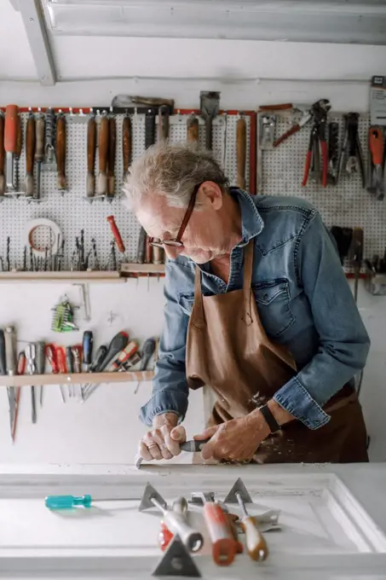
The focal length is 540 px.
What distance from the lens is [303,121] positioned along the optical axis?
2.68 meters

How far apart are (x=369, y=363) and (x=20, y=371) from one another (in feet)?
5.83

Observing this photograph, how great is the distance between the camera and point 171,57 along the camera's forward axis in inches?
105

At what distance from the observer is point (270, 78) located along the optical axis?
2.74m

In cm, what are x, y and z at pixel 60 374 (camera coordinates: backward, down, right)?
(-267, 42, -65)

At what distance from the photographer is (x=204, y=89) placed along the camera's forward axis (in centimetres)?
273

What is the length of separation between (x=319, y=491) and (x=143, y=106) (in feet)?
6.78

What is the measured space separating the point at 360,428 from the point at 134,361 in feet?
4.42

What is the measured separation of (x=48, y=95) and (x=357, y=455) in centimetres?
219

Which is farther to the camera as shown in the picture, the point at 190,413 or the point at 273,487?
the point at 190,413

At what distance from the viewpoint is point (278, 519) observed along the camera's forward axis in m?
1.08

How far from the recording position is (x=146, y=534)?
40.3 inches

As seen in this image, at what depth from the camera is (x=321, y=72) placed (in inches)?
108

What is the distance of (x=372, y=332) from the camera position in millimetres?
2811

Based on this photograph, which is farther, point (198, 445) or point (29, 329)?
point (29, 329)

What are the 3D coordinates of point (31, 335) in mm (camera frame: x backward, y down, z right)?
(-2768, 233, -823)

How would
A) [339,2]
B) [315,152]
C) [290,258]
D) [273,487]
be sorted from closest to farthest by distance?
[273,487], [290,258], [339,2], [315,152]

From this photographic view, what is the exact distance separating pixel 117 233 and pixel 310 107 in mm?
1151

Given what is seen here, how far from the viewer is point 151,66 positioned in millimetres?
2703

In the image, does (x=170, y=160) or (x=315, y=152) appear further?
(x=315, y=152)

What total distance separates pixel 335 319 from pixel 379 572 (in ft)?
2.32

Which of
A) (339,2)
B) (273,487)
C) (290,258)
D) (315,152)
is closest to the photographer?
(273,487)

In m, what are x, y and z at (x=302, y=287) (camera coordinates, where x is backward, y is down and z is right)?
(-1.52, -0.01, 0.31)
